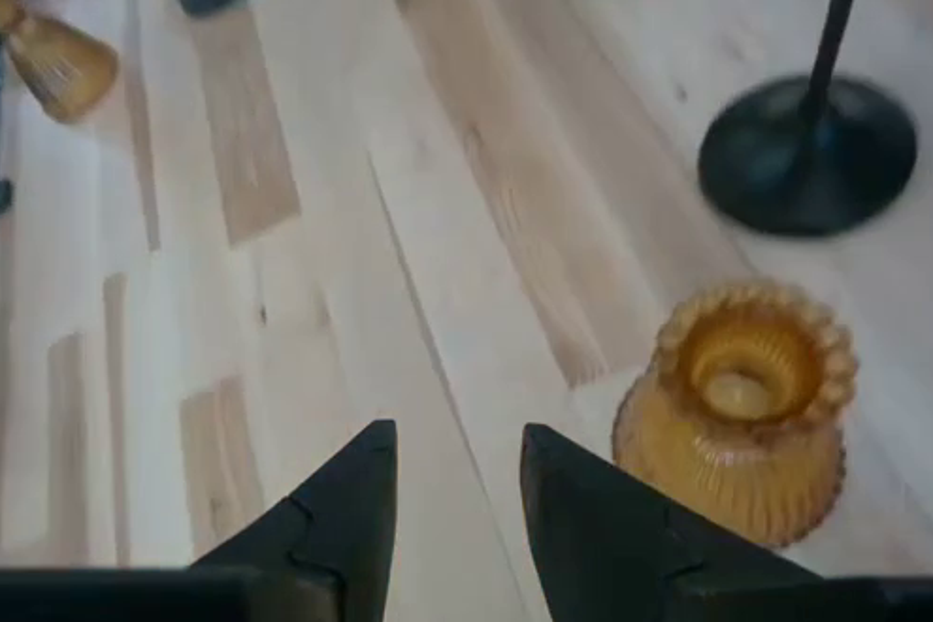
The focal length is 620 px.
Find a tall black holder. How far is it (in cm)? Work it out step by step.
Position in the image: (809, 144)
Endpoints: (765, 85), (887, 205)
Span in the image = sqrt((887 - 765)^2 + (205 - 85)^2) = 171 px
Physical span: about 6.1 cm
Depth = focal length * physical span / span in the image = 620 * 6.1 / 171 = 22.1 cm
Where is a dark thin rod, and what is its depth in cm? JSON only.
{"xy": [813, 104], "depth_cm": 20.2}
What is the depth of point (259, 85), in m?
0.371
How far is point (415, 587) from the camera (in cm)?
22.7
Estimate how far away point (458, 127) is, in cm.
29.9
